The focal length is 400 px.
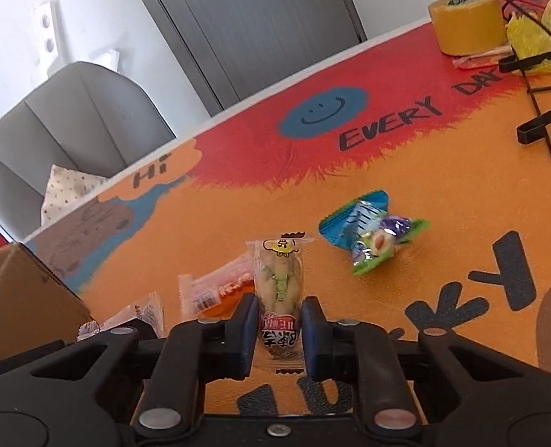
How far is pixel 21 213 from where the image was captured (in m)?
0.766

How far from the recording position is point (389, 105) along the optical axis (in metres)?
0.340

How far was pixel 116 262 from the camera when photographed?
0.350 meters

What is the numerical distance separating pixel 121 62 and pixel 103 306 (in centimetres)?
166.6

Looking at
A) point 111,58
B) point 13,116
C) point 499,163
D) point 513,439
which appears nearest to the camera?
point 513,439

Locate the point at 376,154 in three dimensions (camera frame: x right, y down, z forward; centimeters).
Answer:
(7.7, -5.2, 29.6)

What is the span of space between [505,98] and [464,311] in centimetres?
19.6

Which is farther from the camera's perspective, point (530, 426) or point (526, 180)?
point (526, 180)

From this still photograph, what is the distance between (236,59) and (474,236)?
177.1 centimetres

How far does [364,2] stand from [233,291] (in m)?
1.726

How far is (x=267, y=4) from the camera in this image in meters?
1.645

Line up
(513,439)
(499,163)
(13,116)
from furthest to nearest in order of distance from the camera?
(13,116), (499,163), (513,439)

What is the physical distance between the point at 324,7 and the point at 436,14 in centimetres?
158.3

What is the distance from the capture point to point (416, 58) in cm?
38.6

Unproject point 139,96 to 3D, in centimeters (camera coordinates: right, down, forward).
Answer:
(-31.5, -29.1, 85.5)

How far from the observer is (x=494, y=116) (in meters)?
0.266

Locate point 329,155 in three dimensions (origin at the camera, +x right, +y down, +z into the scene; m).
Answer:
(0.044, -0.055, 0.323)

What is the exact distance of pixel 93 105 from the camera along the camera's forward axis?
2.831ft

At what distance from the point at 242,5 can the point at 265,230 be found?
1.671 metres

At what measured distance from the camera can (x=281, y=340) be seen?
4.84 inches

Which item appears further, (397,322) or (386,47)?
(386,47)

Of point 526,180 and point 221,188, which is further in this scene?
point 221,188

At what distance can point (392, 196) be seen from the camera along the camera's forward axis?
256 mm
